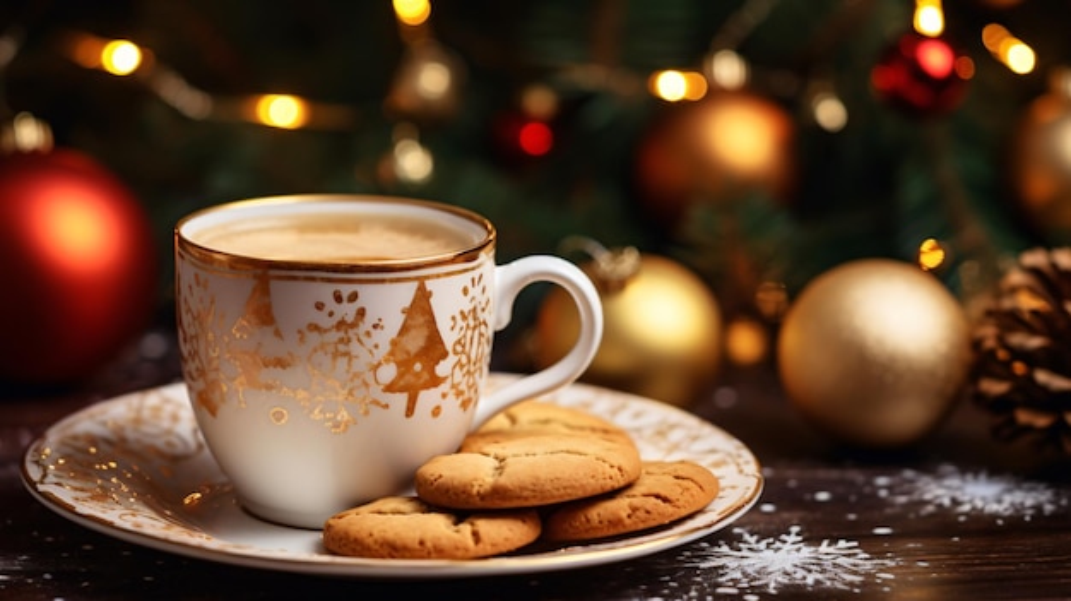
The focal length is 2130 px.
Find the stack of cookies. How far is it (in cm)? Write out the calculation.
Pixel: (526, 490)
Edge pixels: (324, 528), (707, 470)
Apparent size = √((707 − 324)² + (528 − 470)²) = 387 px
True size ≈ 9.7 cm
Distance = focal length × true size / apparent size = 2130 × 9.7 / 387 = 53.4 cm
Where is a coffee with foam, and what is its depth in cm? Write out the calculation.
Pixel: (341, 238)
Edge pixels: (190, 238), (485, 235)
Apparent size = √((485 − 190)² + (238 − 235)²) = 295 px
True size ≈ 8.1 cm
Distance = focal length × true size / apparent size = 2130 × 8.1 / 295 = 58.5 cm
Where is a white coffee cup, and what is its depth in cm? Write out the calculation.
Pixel: (349, 343)
Edge pixels: (185, 374), (596, 291)
Apparent size = √((596 − 185)² + (374 − 291)²) = 419 px
True size ≈ 10.8 cm
Distance = focal length × true size / apparent size = 2130 × 10.8 / 419 = 54.9 cm
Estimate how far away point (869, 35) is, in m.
0.776
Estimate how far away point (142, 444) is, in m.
0.603
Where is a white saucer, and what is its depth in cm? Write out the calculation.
Pixel: (207, 523)
Edge pixels: (28, 487), (757, 492)
Apparent size = √((757 − 28)² + (492 − 487)²) = 729 px
True size ≈ 19.7 cm
Distance = focal length × true size / apparent size = 2130 × 19.7 / 729 = 57.6 cm
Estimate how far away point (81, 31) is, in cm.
80.1
